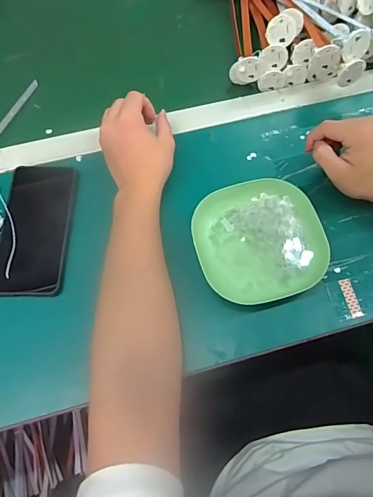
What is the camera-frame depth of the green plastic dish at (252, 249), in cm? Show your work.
Opposite edges: (192, 241), (328, 241)
True size parallel to the image plane: about 15.8 cm
Size in the image = 328 - 192 = 136 px
Focal length: about 380 px
Depth = focal length * true size / size in the image = 380 * 15.8 / 136 = 44.1 cm
